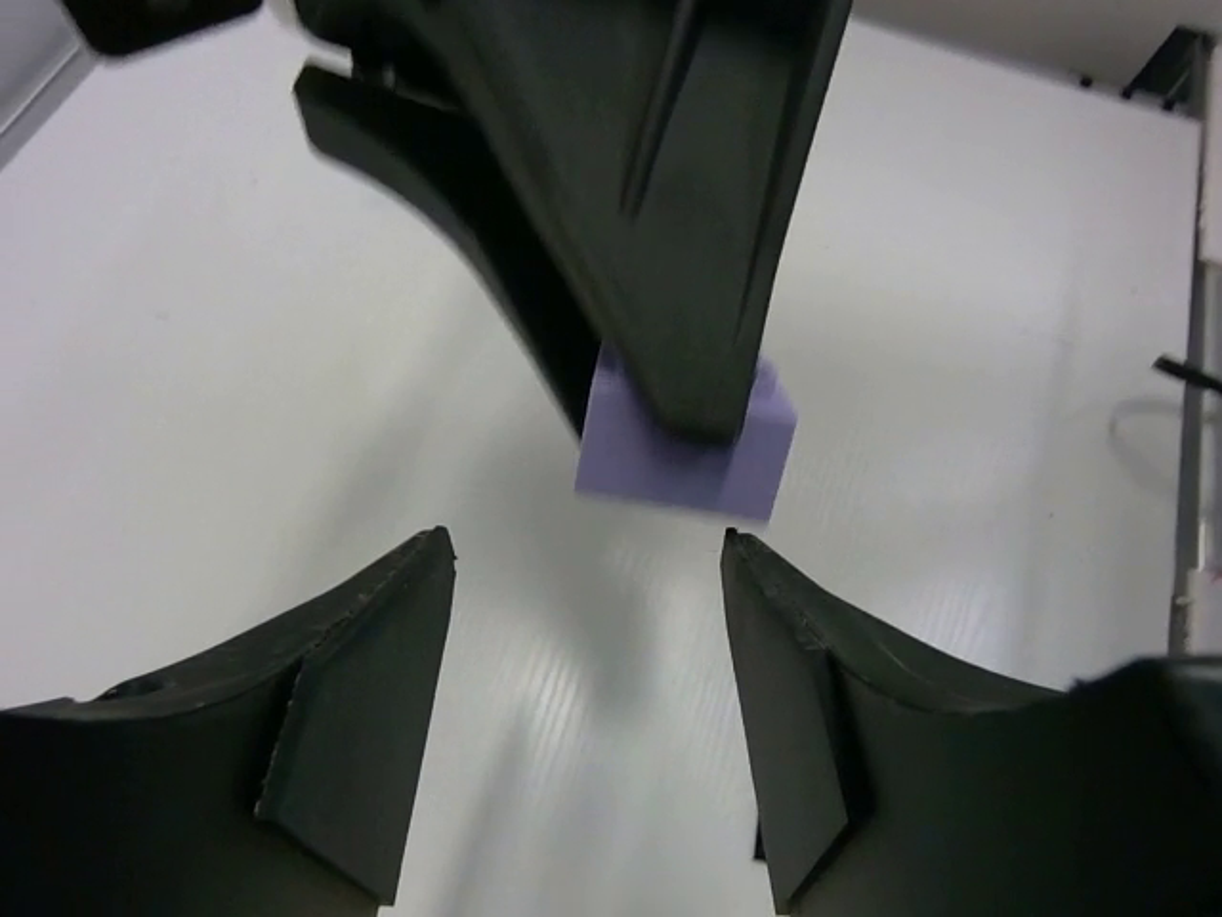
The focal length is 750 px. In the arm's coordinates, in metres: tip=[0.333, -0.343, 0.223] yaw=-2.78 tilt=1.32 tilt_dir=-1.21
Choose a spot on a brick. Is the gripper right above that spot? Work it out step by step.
Brick: pixel (688, 455)
Spot straight below the gripper: (600, 700)
Offset right in the image ~ 0.017 m
Offset up in the image ~ 0.002 m
Image right, in the arm's axes = (cos(yaw), sin(yaw)) = (cos(-2.78), sin(-2.78)) = (-0.935, -0.354)
Image up, in the arm's axes = (-sin(yaw), cos(yaw)) = (0.354, -0.935)
Move = offset right * image right + offset up * image up = 0.017 * (-0.935, -0.354) + 0.002 * (0.354, -0.935) = (-0.015, -0.008) m
New position = tip + move = (0.333, -0.343) + (-0.015, -0.008) = (0.318, -0.351) m
Length of the move = sqrt((-0.015)**2 + (-0.008)**2) = 0.017 m
Lined up (within 0.02 m)? 0.017 < 0.02, so yes
